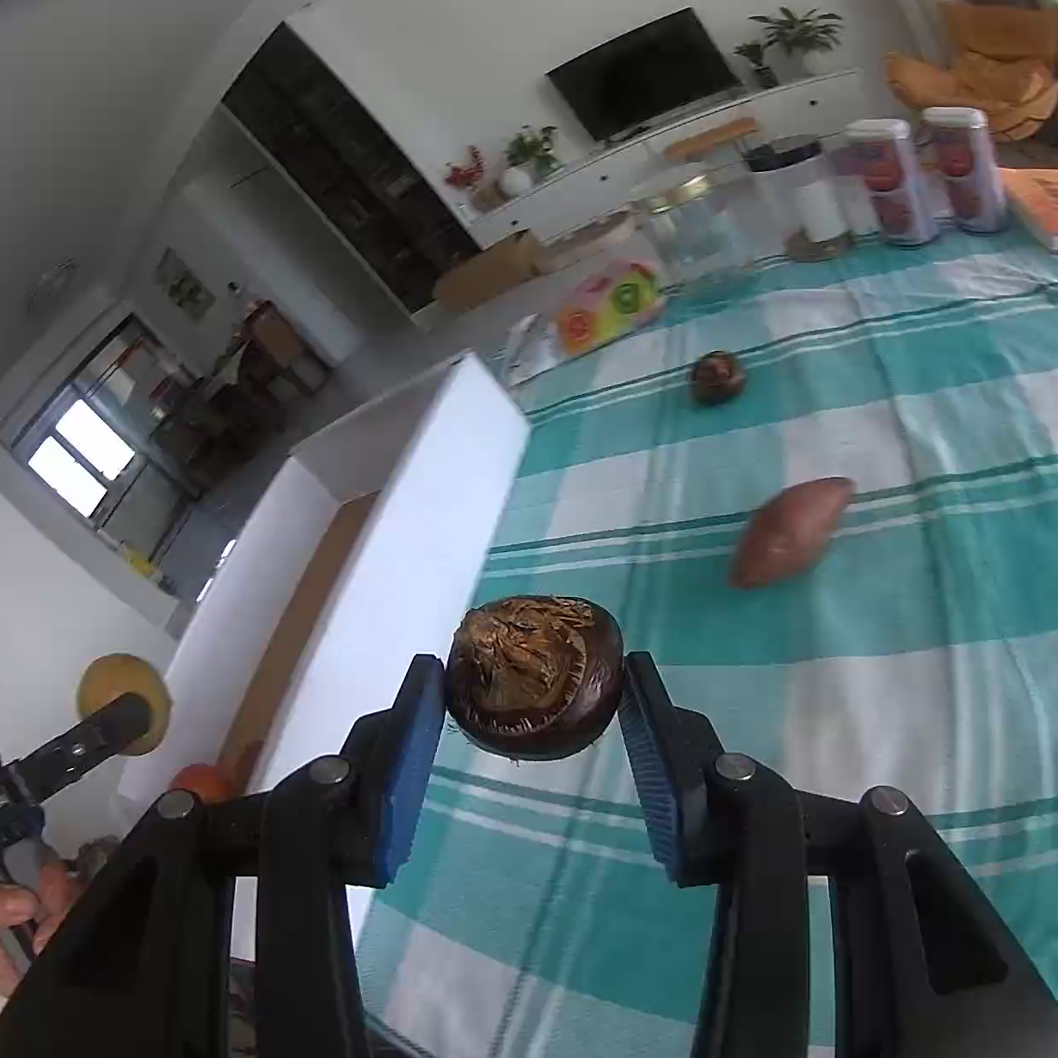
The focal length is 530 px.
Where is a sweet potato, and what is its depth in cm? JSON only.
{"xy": [785, 536], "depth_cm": 23.4}
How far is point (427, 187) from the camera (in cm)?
262.9
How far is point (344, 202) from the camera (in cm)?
280.1
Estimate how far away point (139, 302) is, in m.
4.01
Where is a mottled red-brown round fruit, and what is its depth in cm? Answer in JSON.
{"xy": [532, 687], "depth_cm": 10.5}
